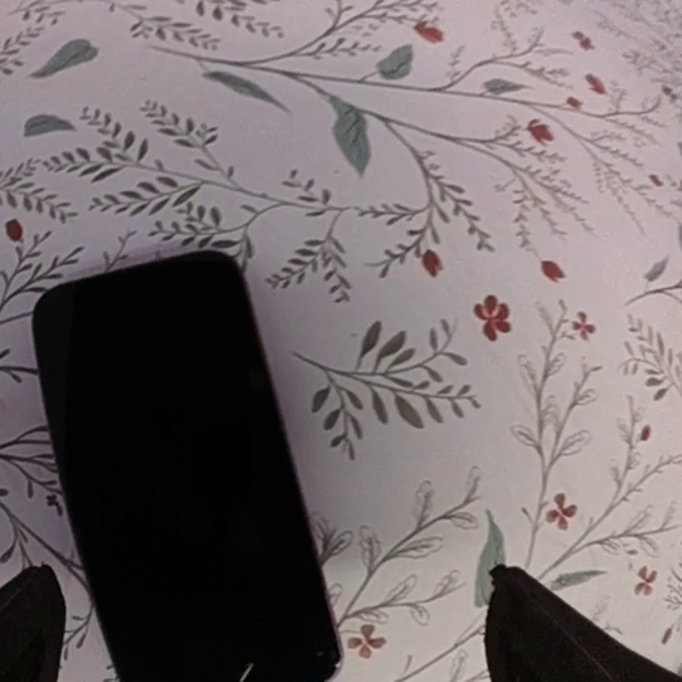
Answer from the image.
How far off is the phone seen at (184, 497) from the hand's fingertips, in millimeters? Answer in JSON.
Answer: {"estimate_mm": 58}
